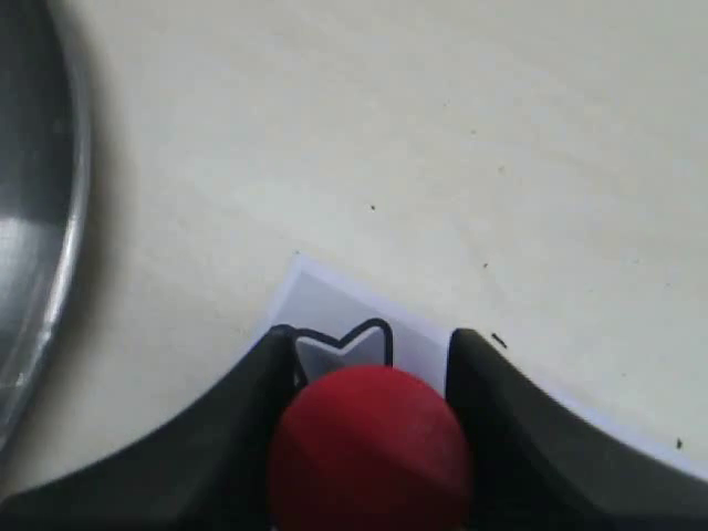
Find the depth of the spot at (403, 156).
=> 16.2 cm.
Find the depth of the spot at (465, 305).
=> 15.1 cm.
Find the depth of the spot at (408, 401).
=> 9.3 cm.
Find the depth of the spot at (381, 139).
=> 16.3 cm.
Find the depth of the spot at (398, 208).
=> 15.8 cm.
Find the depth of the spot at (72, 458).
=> 14.5 cm.
